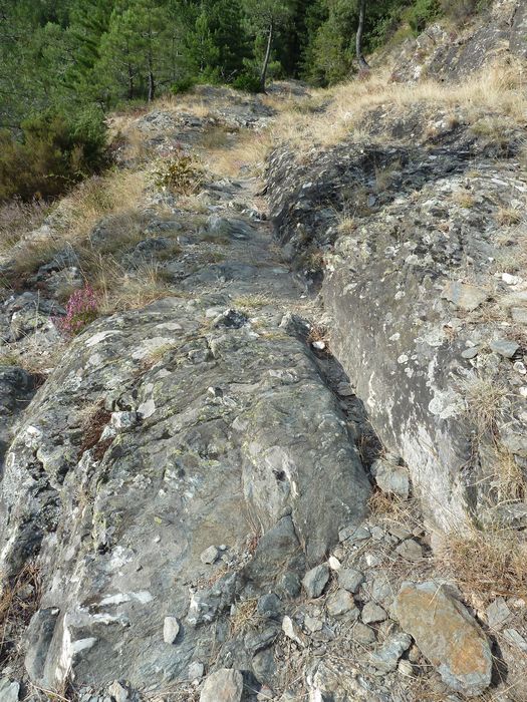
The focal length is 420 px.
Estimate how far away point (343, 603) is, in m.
2.169
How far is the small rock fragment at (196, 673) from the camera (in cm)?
203.3
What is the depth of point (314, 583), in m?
2.277
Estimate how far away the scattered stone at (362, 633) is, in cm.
204.5
